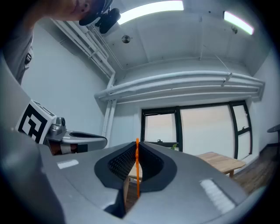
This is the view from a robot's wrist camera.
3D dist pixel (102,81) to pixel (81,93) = 0.77 m
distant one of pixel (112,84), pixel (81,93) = pixel (112,84)
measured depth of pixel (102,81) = 1.78 m
